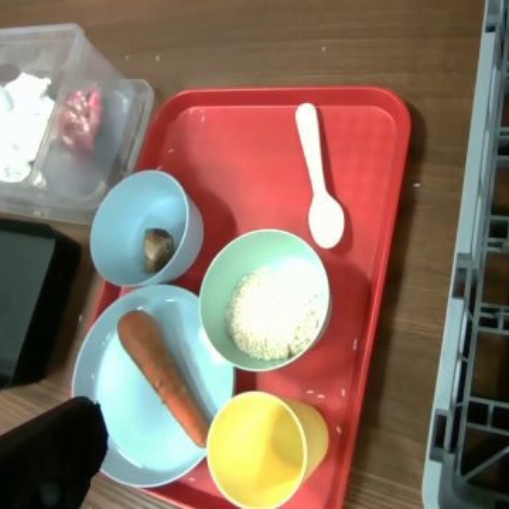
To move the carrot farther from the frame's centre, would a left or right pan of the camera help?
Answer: right
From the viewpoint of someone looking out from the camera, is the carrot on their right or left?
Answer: left
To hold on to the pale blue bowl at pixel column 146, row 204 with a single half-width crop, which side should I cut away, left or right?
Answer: right
